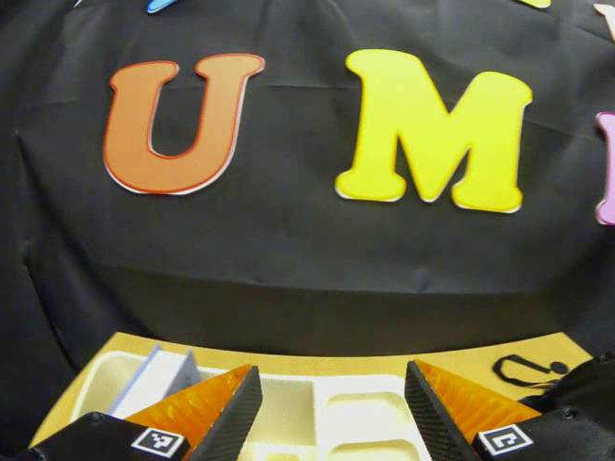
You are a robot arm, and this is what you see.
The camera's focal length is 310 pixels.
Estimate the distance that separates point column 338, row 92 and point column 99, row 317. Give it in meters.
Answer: ~0.735 m
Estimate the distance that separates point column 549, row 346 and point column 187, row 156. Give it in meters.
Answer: ~0.945 m
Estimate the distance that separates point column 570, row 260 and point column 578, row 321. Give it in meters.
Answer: ~0.258 m
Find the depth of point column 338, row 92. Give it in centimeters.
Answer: ~44.4 cm
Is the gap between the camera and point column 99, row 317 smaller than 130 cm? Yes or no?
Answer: yes
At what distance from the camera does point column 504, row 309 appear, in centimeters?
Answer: ~54.4 cm
